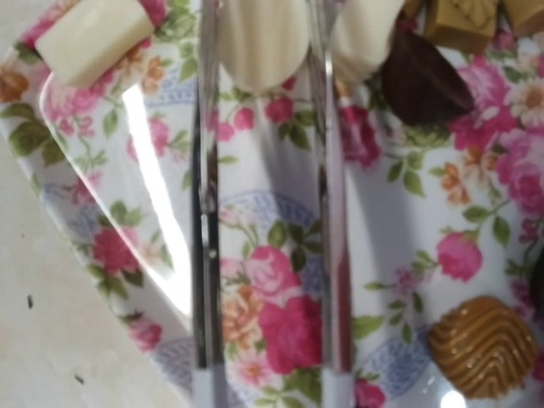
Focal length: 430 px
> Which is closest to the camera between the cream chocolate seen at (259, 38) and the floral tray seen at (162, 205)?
The cream chocolate.
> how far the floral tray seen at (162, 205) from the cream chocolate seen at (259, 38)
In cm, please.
6.2 centimeters.
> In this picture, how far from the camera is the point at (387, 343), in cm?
13.1 centimeters.
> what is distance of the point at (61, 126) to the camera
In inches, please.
5.7 inches.
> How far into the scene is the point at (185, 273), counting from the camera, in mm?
139 millimeters.
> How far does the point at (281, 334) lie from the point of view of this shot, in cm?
13.5 centimeters.
